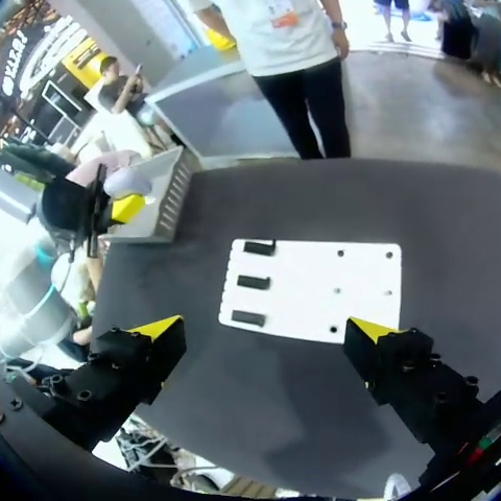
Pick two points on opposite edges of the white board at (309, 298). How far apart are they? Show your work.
Real size ≈ 15.8 cm
Opposite edges: (308, 339), (311, 242)
Apparent size = √((311 - 308)² + (339 - 242)²) = 97 px
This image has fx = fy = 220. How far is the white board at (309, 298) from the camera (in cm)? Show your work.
Depth = focal length × real size / apparent size = 220 × 15.8 / 97 = 35.8 cm
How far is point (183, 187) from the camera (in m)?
0.503
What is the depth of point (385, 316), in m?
0.286
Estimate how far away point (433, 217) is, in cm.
31.2
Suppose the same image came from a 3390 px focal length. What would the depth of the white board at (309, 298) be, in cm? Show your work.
Depth = focal length × real size / apparent size = 3390 × 15.8 / 97 = 552.2 cm
